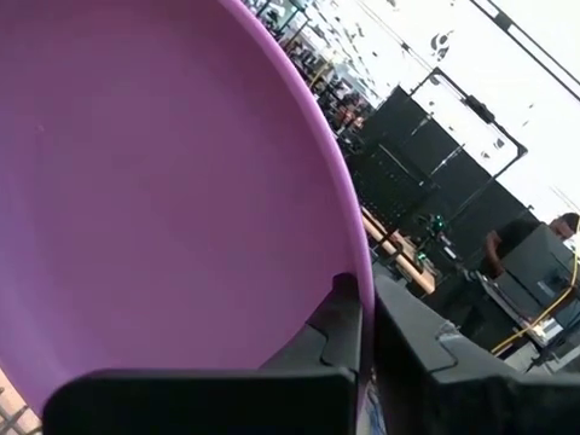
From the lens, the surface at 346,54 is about three hundred nineteen centimetres away.
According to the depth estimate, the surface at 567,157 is two hundred seventy-two centimetres from the camera.
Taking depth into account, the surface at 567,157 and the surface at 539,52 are eighty centimetres apart.
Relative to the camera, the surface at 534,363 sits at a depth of two hundred thirty-six centimetres.
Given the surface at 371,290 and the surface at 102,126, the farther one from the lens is the surface at 102,126.
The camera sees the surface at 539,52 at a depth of two hundred sixty-eight centimetres.
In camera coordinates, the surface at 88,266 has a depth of sixteen centimetres.
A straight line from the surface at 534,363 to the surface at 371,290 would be two hundred ninety-one centimetres long.
